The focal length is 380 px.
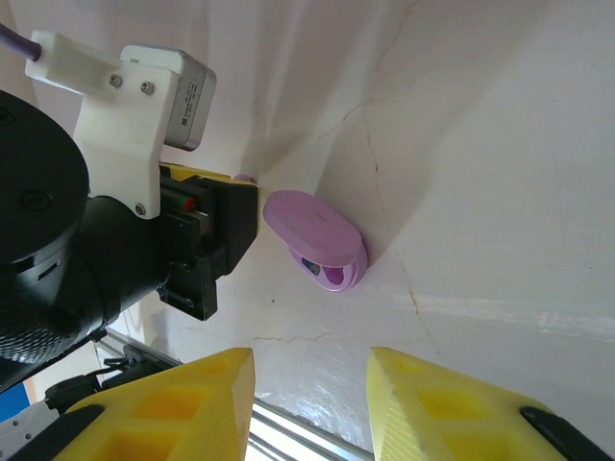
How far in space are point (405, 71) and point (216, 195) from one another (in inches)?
4.60

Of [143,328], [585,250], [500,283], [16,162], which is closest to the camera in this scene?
[16,162]

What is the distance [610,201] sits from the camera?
0.14 m

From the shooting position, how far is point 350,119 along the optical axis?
0.690 feet

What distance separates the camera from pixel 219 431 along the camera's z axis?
0.208ft

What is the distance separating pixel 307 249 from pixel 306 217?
0.069ft

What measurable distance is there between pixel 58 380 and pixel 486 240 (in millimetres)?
827

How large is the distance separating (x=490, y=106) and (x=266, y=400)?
0.992 feet

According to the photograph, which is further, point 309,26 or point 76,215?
point 309,26

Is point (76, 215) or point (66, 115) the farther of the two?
point (66, 115)

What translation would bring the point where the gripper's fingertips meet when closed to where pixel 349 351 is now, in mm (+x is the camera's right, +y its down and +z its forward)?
(28, 48, 160)

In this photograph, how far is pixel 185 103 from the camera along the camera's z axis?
0.561 ft

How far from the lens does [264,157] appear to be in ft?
0.88

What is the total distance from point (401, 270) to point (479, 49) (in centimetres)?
11.3

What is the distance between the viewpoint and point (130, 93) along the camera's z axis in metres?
0.17

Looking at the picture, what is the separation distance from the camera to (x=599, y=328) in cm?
15.0

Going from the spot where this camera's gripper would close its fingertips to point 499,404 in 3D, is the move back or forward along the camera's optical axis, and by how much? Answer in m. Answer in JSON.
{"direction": "back", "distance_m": 0.030}

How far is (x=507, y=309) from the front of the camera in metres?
0.17

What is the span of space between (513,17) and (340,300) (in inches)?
6.87

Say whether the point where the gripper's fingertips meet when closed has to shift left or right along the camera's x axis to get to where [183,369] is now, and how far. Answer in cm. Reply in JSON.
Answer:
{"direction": "left", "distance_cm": 2.7}

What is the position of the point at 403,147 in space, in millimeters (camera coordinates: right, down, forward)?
(50, -42, 192)

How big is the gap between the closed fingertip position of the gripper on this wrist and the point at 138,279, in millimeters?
116

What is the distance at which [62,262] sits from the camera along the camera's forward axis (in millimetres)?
103

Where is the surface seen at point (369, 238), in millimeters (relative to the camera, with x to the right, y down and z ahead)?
(37, 5, 220)

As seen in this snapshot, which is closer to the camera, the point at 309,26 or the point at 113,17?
the point at 309,26

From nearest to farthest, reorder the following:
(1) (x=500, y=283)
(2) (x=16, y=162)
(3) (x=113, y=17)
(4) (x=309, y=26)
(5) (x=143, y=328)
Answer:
(2) (x=16, y=162)
(1) (x=500, y=283)
(4) (x=309, y=26)
(3) (x=113, y=17)
(5) (x=143, y=328)

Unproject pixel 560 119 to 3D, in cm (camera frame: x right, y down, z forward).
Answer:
(9.8, -4.3, 14.3)
